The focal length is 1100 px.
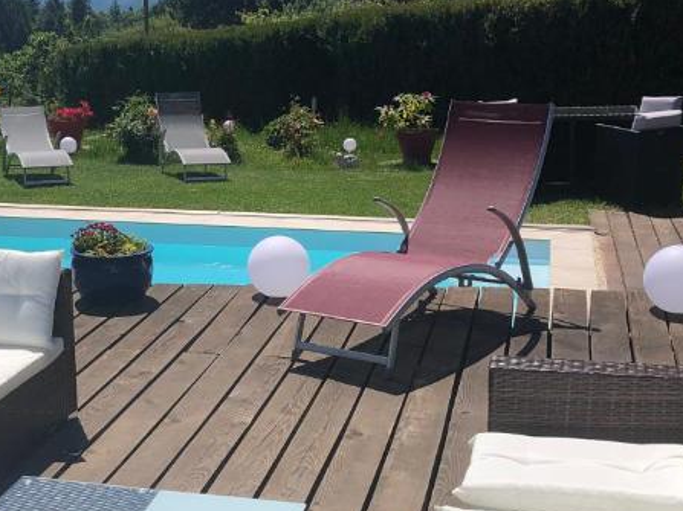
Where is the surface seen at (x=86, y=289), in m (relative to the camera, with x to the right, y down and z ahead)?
(-1.54, 0.20, 6.50)

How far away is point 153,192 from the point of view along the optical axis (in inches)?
502

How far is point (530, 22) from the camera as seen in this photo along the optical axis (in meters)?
15.6

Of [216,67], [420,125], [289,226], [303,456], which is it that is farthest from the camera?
[216,67]

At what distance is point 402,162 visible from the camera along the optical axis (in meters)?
14.7

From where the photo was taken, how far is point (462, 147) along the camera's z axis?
714 centimetres

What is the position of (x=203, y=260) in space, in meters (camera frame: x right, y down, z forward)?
(-1.33, 0.04, 10.54)

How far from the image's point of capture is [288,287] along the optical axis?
670 centimetres

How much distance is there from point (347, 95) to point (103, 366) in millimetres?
12036

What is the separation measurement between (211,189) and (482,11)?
17.3ft

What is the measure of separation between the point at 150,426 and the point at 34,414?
1.81ft

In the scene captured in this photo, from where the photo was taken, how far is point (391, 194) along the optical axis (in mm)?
12347

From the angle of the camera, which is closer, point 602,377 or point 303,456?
point 602,377

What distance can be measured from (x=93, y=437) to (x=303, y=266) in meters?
2.41

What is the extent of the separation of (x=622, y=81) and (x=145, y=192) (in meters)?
6.74

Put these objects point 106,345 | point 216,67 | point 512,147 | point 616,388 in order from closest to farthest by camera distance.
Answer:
point 616,388 → point 106,345 → point 512,147 → point 216,67

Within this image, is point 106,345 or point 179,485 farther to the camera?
point 106,345

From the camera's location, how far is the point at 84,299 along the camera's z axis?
659 cm

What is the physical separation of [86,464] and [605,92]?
491 inches

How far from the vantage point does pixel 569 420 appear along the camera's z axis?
3.56m

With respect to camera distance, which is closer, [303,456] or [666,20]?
[303,456]

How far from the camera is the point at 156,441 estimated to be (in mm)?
4539

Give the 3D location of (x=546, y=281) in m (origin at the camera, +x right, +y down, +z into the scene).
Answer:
(1.58, 0.21, 8.85)
